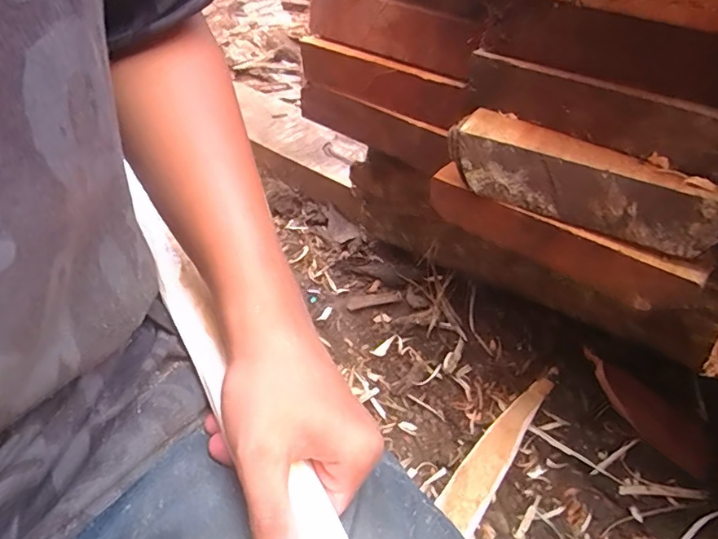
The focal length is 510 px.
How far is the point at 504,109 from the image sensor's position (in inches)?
15.35

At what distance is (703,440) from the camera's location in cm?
47.8

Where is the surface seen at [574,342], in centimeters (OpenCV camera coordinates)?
(23.5, 7.9, 54.6)

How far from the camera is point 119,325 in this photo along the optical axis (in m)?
0.231

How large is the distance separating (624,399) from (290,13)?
1254 mm

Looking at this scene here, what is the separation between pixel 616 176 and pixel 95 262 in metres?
0.300

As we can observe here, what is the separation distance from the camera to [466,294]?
60.4cm

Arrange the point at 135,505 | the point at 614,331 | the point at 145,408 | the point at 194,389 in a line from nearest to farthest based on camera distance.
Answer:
the point at 135,505
the point at 145,408
the point at 194,389
the point at 614,331

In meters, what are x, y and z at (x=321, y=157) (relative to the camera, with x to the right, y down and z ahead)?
(-0.054, -0.165, 0.758)

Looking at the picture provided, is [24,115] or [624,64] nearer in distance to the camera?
[24,115]

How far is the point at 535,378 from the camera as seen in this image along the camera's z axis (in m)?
0.537

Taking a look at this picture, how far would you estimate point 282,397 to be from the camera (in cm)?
24.7

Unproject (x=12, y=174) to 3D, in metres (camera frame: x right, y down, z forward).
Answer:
(-0.118, -0.032, 0.179)

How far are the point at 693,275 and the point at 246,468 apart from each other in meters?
0.290

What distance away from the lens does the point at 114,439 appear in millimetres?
245

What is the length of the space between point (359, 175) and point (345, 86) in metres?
0.120

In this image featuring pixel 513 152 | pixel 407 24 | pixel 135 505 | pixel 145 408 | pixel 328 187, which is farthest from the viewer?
pixel 328 187

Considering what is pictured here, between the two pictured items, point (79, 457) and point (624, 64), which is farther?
point (624, 64)

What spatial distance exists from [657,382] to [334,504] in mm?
410

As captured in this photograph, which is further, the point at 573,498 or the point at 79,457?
the point at 573,498

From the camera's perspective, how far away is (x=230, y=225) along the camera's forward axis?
0.928ft

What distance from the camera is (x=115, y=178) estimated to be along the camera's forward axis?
0.222 m

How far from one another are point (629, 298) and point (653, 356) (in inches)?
8.67
